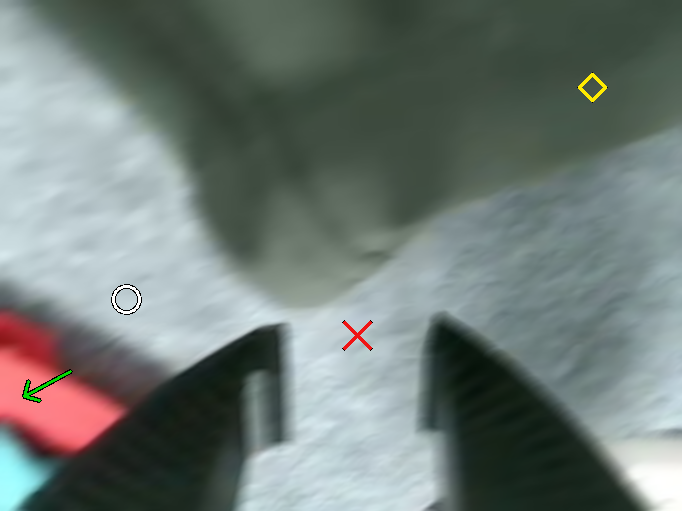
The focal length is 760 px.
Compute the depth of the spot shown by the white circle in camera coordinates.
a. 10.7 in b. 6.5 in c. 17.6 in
b. 6.5 in
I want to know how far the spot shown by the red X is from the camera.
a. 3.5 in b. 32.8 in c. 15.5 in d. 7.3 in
d. 7.3 in
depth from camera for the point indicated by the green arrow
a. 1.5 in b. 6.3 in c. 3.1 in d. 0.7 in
b. 6.3 in
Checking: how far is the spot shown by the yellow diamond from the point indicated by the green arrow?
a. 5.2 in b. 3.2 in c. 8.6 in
a. 5.2 in
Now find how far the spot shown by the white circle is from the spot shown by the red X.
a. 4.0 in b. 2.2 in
b. 2.2 in
